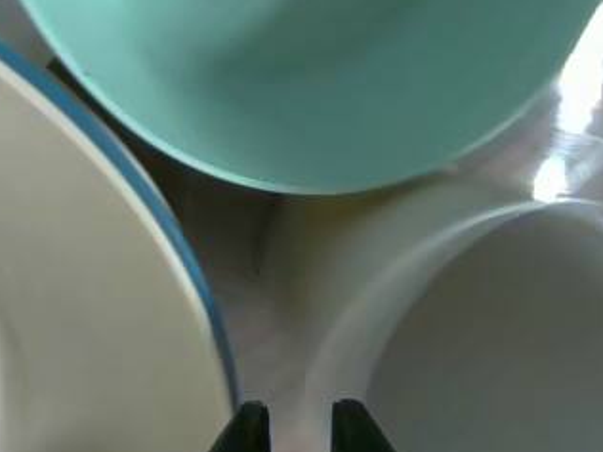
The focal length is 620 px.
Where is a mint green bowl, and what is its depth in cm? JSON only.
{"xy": [315, 21], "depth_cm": 15.1}
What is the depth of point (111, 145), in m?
0.105
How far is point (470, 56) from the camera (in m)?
0.136
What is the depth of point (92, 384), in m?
0.145
